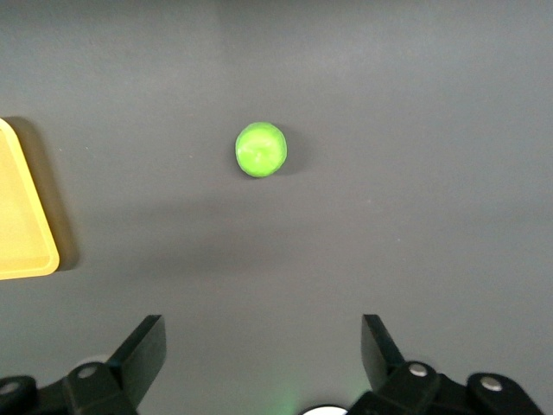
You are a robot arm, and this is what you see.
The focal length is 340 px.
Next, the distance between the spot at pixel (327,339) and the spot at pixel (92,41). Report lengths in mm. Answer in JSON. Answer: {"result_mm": 615}
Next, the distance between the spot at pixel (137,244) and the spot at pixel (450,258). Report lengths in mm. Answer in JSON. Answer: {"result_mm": 531}
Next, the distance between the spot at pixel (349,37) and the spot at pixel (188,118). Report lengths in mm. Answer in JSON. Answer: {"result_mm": 261}
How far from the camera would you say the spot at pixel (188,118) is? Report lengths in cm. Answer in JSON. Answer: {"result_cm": 50.6}
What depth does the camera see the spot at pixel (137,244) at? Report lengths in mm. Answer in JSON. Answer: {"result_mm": 567}
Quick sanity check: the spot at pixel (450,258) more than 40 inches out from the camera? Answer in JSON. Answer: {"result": false}
